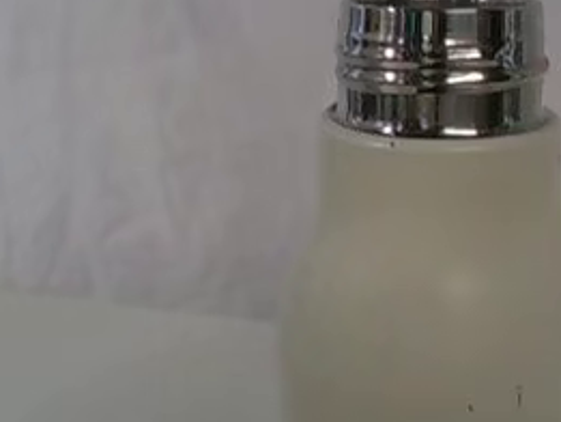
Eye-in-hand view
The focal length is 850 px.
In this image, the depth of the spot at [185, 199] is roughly 24.5 inches.
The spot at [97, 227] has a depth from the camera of 26.0 inches.
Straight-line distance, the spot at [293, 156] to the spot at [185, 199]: 3.6 inches.
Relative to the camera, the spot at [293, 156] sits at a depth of 22.8 inches.
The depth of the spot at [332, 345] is 6.1 inches.
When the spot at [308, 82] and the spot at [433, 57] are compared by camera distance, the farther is the spot at [308, 82].
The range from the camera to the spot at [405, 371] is 5.8 inches.
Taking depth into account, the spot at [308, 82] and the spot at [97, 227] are 8.1 inches apart.
